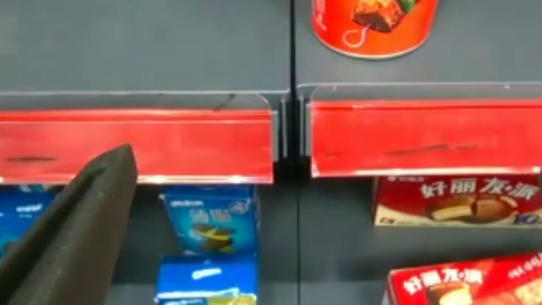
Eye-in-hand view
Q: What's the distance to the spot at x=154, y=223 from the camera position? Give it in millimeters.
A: 702 millimeters.
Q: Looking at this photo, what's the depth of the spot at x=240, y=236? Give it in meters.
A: 0.621 meters.
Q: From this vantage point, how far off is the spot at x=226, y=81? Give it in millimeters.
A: 281 millimeters.
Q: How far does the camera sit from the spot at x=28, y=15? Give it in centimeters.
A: 32.2 centimeters.
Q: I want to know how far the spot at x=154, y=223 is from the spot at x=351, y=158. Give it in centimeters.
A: 46.7 centimeters.
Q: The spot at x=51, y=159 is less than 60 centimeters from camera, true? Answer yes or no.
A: Yes.
